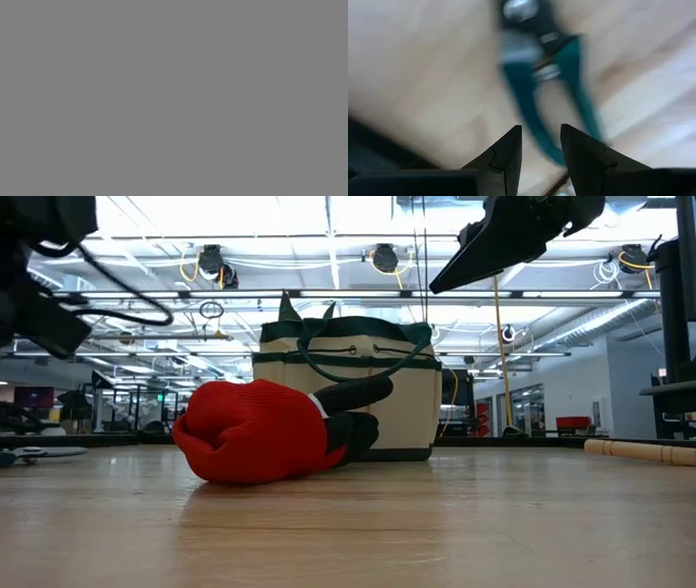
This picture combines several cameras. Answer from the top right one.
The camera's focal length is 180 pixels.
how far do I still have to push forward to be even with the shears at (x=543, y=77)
0.9 centimetres

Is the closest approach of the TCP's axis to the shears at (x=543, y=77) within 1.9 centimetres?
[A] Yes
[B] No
[B]

